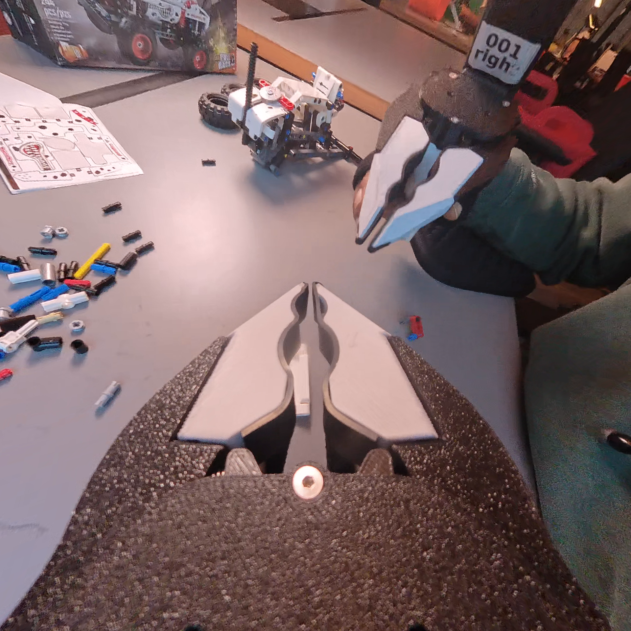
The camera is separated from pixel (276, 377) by 3.2 in.
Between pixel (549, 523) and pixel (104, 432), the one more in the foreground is pixel (104, 432).
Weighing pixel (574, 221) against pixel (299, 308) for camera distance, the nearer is pixel (299, 308).
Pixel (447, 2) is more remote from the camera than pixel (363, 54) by 52.4 in.
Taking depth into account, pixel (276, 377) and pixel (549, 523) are 9.8 in apart.
